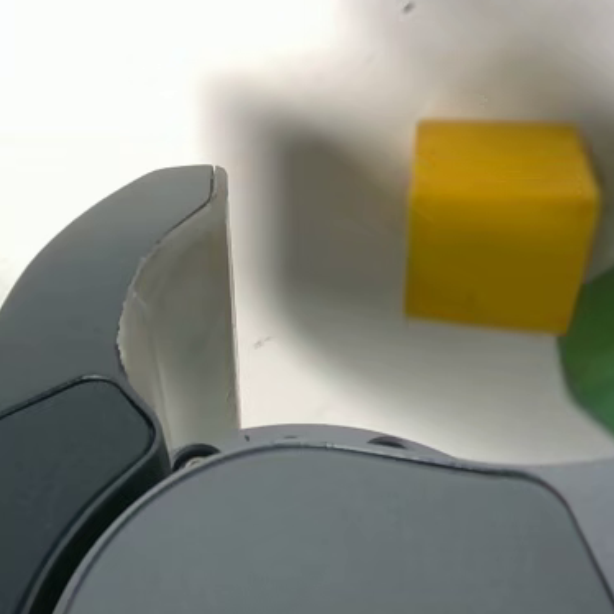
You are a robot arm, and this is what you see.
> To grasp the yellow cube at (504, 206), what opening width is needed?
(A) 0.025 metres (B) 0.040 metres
B
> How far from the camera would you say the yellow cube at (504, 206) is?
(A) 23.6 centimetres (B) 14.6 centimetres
B
